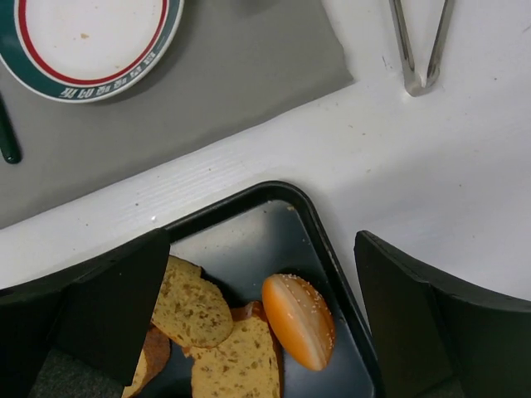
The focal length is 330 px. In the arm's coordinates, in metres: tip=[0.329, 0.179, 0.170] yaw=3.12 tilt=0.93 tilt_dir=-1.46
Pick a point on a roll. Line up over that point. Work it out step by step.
Roll: pixel (299, 321)
Where the gripper would land: (296, 224)
Offset right in the image ≈ 0.008 m
Offset up in the image ≈ -0.072 m
Image right, in the arm's axes = (cos(yaw), sin(yaw)) = (cos(3.12), sin(3.12)) = (-1.000, 0.022)
Image up, in the arm's axes = (-sin(yaw), cos(yaw)) = (-0.022, -1.000)
Move = offset right · image right + offset up · image up = 0.008 · (-1.000, 0.022) + (-0.072) · (-0.022, -1.000) = (-0.006, 0.072) m
Target = tip + move = (0.329, 0.179) + (-0.006, 0.072) = (0.323, 0.251) m
Length of the move = √((-0.006)² + 0.072²) = 0.072 m
Lined up to begin with (within 0.02 m)? 0.072 ≥ 0.02, so no
